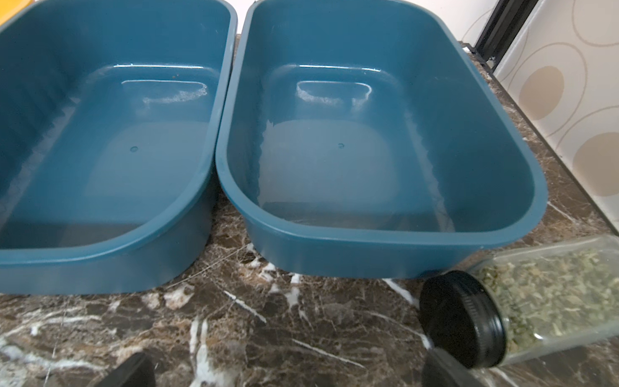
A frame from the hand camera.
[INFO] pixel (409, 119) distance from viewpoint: 266 mm.
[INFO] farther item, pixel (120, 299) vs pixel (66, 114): Pixel (66, 114).
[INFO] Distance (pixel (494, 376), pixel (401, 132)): 174 mm.
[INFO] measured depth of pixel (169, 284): 160 mm.
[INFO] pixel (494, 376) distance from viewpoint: 155 mm.
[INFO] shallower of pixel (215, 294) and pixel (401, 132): Pixel (215, 294).
